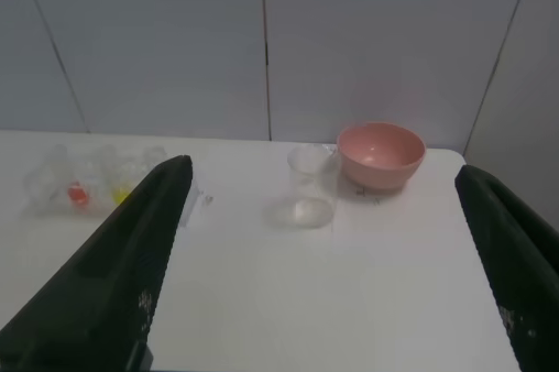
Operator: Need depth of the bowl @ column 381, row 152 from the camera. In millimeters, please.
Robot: The z-distance from the camera to the bowl @ column 381, row 152 is 650 mm.
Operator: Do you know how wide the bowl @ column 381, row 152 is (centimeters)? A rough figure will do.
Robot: The bowl @ column 381, row 152 is roughly 14 cm across.
